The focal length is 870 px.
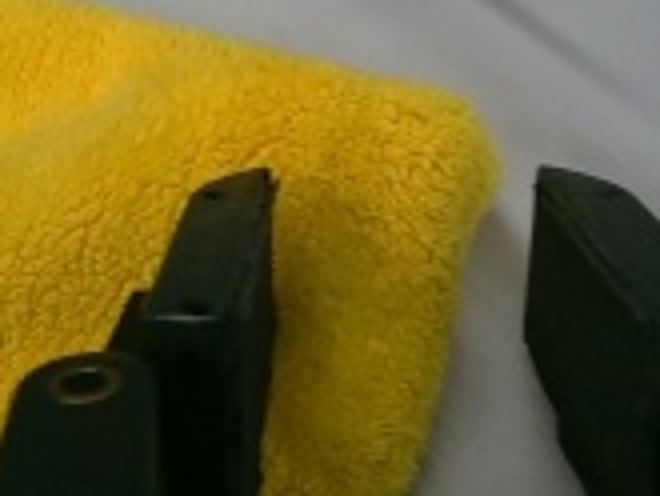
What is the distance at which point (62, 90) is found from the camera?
0.126 metres

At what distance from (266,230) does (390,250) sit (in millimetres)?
16

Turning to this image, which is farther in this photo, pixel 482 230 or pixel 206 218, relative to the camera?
pixel 482 230

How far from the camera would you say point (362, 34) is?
0.143 metres

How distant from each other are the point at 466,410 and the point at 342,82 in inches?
1.69

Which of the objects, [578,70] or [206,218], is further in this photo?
[578,70]

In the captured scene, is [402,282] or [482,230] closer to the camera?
[402,282]

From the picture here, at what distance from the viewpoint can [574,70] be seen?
13.2cm

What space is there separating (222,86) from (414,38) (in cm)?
4.3

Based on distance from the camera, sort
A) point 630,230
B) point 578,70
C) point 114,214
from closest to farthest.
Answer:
point 630,230, point 114,214, point 578,70

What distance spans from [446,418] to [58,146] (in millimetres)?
61

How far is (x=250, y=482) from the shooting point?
0.080 meters

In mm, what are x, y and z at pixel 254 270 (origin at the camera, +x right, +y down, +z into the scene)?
(-7, 2, 80)

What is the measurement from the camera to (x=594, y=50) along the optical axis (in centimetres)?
13.3

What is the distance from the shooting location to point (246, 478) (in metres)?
0.078

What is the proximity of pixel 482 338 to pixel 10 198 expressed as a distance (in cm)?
6.1

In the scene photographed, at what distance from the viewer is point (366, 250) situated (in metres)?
0.098

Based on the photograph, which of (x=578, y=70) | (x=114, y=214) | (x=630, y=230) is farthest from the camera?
(x=578, y=70)

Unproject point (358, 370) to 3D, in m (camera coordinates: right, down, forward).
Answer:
(0.003, 0.013, 0.095)

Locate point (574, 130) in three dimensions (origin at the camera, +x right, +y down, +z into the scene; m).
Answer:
(0.036, -0.018, 0.128)

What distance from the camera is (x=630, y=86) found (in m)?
0.129

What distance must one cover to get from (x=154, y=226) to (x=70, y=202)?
1.1 centimetres

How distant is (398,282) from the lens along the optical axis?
0.097 m
